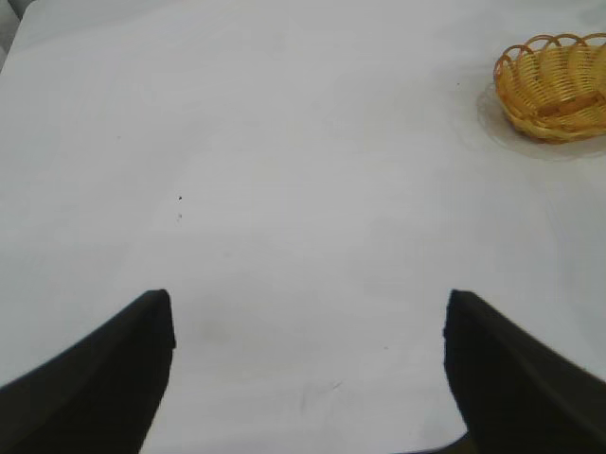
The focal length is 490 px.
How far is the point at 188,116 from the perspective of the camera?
0.477 metres

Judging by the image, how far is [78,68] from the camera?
1.731 ft

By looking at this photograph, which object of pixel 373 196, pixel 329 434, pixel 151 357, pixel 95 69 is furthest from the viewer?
pixel 95 69

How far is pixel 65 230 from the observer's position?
400 millimetres

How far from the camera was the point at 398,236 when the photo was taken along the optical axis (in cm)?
38.4

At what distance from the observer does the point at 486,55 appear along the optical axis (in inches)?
20.47

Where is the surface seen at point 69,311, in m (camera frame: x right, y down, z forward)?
(-0.174, 0.071, 0.358)

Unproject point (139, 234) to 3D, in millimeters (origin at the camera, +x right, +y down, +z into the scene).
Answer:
(-137, 16, 396)

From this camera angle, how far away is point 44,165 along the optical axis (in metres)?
0.444

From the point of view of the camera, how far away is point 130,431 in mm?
99

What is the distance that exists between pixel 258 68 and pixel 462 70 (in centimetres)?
21.2

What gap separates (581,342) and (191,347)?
25.9 cm

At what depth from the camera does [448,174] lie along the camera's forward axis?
42.1 centimetres

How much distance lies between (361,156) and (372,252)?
0.102 metres

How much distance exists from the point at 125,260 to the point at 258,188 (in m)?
0.121

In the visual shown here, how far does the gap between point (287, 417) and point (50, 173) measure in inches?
11.84

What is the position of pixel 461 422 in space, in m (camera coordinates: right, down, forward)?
(0.094, 0.129, 0.305)

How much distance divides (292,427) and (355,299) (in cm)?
9.7

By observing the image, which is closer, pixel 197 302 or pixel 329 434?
pixel 329 434

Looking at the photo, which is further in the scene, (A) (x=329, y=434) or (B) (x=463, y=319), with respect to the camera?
(A) (x=329, y=434)

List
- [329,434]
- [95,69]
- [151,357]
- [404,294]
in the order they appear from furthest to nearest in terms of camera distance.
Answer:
[95,69] → [404,294] → [329,434] → [151,357]

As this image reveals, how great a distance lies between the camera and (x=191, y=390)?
321mm

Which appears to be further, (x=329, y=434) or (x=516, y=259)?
(x=516, y=259)
